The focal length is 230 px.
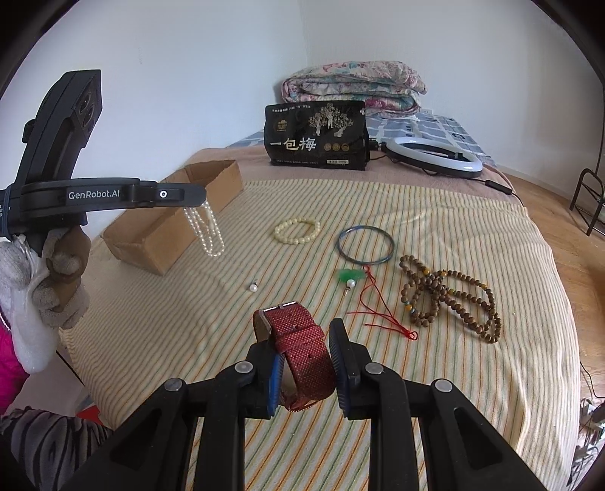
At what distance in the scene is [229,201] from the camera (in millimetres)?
404

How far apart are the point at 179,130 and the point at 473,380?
36.92 inches

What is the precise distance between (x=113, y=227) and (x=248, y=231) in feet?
0.884

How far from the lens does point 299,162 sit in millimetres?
491

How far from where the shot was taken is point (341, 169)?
46.8cm

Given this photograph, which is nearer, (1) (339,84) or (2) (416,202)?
(2) (416,202)

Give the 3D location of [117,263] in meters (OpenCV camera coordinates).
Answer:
(-0.350, 0.002, 0.333)

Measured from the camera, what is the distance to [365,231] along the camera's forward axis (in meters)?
0.294

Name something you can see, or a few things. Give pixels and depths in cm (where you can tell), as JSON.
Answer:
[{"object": "dark bangle", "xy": [366, 244]}, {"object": "red woven watch strap", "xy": [302, 339], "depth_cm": 9.2}, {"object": "brown bead mala", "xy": [449, 297], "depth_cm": 19.1}, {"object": "cream bead bracelet", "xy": [297, 230]}, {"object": "necklace", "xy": [205, 232]}, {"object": "red cord", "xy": [380, 313]}]

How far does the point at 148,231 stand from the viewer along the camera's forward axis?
0.384 m

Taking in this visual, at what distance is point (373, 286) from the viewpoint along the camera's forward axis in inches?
9.13

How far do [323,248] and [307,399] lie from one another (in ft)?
0.687

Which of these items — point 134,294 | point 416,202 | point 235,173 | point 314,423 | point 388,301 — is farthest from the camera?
point 235,173

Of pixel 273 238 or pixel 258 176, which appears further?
pixel 258 176

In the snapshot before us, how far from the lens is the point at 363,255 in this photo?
26.3 cm

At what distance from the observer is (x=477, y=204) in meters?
0.311

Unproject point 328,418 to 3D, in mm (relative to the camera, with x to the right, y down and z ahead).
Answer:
(18, 118, 147)

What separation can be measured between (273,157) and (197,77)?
549mm
